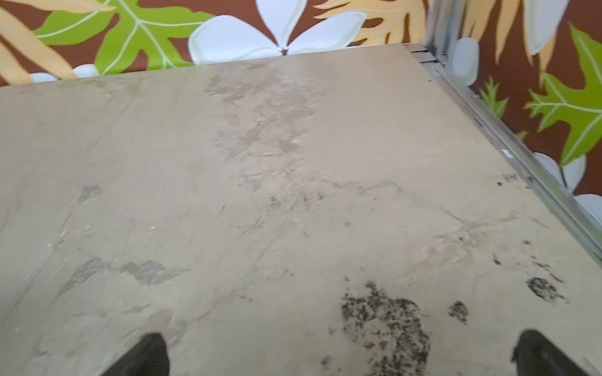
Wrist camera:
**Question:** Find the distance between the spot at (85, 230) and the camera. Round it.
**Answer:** 11 inches or so.

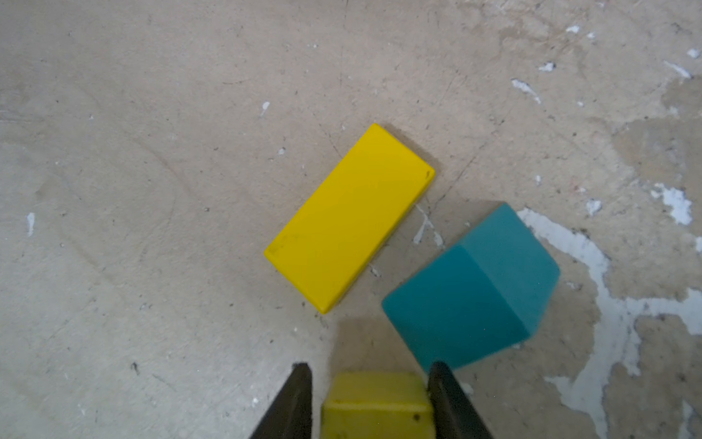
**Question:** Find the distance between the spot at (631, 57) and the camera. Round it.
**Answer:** 5 inches or so.

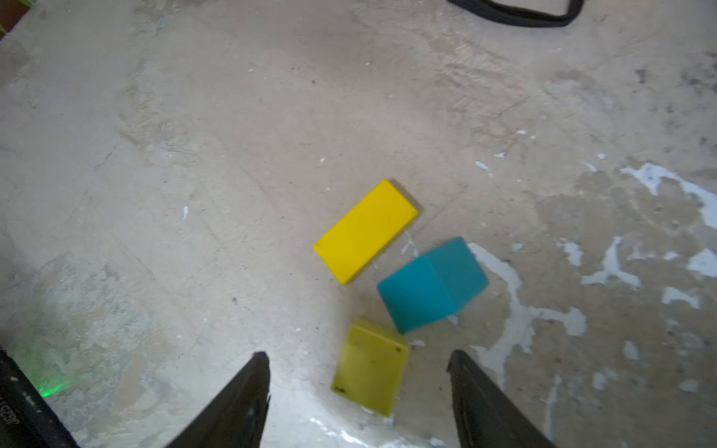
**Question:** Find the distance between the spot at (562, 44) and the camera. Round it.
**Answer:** 7 inches or so.

